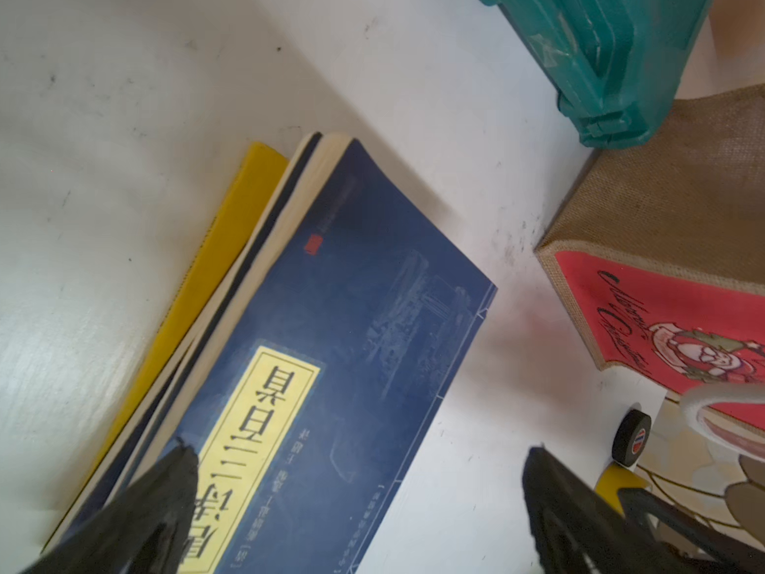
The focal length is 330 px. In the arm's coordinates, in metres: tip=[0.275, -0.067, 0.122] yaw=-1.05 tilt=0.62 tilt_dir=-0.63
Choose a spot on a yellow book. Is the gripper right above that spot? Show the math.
Yellow book: at (249, 194)
Going straight down, the gripper lands at: (294, 384)
Offset right in the picture ≈ -0.001 m
Offset up in the picture ≈ 0.072 m
Picture right, in the arm's axes = (cos(yaw), sin(yaw)) = (cos(-1.05), sin(-1.05)) = (0.498, -0.867)
Picture up, in the arm's axes = (-sin(yaw), cos(yaw)) = (0.867, 0.498)
Move = offset right · picture right + offset up · picture up = -0.001 · (0.498, -0.867) + 0.072 · (0.867, 0.498) = (0.062, 0.037) m
New position = tip + move = (0.275, -0.067) + (0.062, 0.037) = (0.337, -0.030) m
Distance to move = √(0.062² + 0.037²) = 0.072 m
Lined up (within 0.02 m)? 0.072 ≥ 0.02, so no
